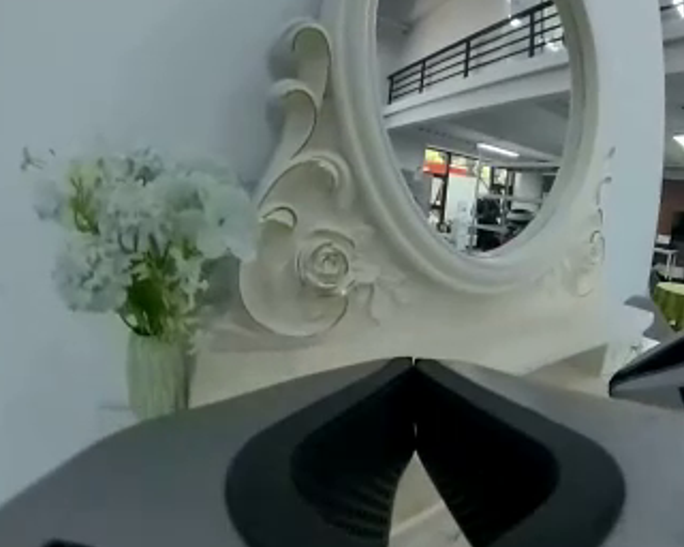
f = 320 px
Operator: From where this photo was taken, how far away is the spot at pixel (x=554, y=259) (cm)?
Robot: Around 46.1 cm.
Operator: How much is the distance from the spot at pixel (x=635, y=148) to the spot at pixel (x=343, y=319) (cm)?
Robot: Around 83.8 cm.
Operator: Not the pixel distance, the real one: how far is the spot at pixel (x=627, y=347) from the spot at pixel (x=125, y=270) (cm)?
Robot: Around 67.6 cm.
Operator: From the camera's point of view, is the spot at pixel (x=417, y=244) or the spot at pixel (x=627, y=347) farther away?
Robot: The spot at pixel (x=627, y=347).
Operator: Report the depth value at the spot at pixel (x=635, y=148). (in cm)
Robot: Around 56.5 cm.
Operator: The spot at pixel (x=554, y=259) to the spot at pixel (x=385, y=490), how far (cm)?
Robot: Around 49.7 cm.
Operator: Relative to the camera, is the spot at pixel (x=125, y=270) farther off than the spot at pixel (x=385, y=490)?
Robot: Yes.
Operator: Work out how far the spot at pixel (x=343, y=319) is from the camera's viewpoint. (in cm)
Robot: Around 36.0 cm.
